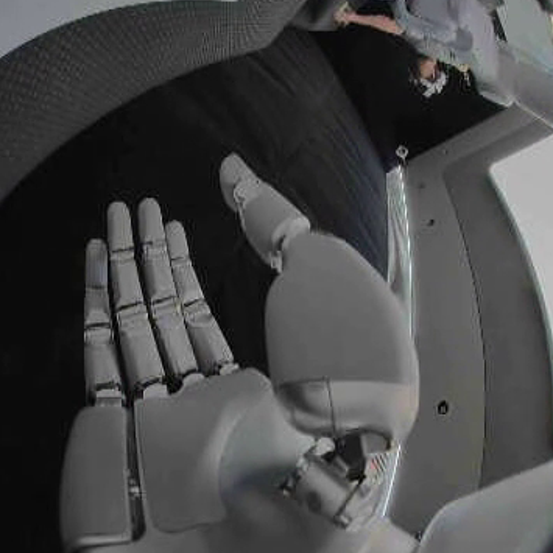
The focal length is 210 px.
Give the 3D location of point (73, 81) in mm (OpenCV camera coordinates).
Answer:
(-209, -164, 109)

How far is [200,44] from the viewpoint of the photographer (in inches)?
10.85

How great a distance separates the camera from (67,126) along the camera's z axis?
0.473 ft

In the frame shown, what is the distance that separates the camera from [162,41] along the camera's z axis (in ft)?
0.616

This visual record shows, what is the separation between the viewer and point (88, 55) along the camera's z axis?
102 millimetres

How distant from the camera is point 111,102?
0.633 feet

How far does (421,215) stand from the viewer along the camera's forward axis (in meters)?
2.159

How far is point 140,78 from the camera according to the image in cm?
21.4

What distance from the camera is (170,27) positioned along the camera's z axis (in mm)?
176

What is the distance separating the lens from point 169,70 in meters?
0.265
